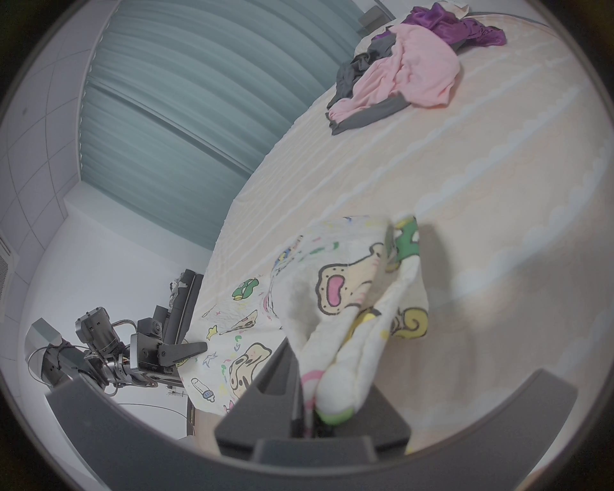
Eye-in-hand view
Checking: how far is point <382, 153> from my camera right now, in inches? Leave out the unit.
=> 8
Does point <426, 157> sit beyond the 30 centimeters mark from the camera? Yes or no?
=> no
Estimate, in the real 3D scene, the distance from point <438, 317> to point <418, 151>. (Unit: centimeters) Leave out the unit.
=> 17
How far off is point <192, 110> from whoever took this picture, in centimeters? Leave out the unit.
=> 100
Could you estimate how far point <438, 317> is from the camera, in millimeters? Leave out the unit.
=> 86
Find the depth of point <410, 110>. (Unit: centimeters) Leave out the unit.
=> 18
